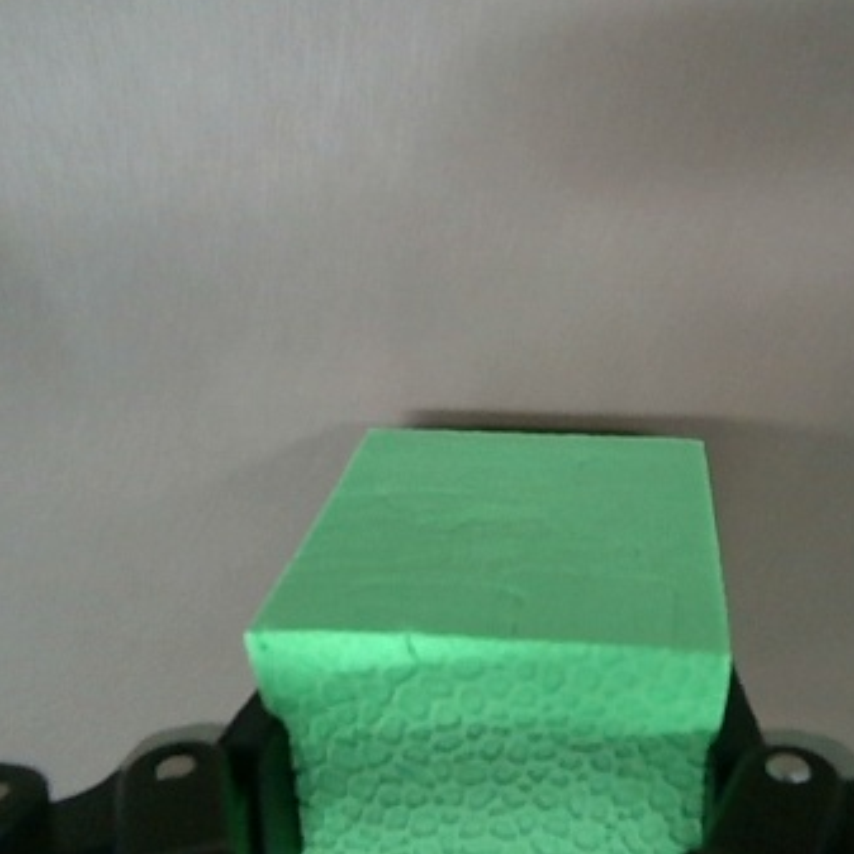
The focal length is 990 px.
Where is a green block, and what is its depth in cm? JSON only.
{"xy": [492, 657], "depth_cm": 12.3}
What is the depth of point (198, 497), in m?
0.20
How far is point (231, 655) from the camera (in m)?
0.21
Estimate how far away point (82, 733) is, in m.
0.22
